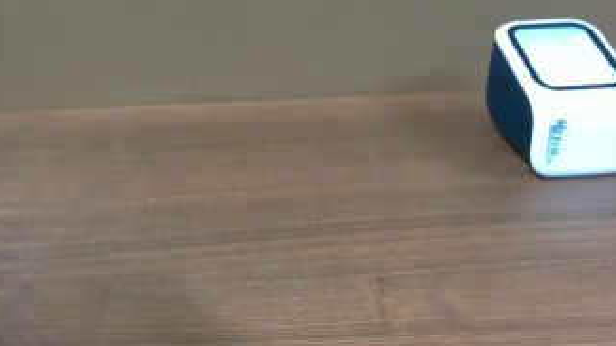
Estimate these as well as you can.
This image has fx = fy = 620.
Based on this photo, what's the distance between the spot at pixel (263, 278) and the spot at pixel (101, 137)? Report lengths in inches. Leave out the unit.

9.8

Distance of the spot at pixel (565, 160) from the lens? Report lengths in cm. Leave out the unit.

48.7

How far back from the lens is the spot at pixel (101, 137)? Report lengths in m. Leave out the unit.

0.546

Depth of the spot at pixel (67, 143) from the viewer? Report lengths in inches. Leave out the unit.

21.2

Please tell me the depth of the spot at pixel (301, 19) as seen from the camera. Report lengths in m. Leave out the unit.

0.587

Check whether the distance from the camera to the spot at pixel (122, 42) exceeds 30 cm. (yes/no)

Yes.

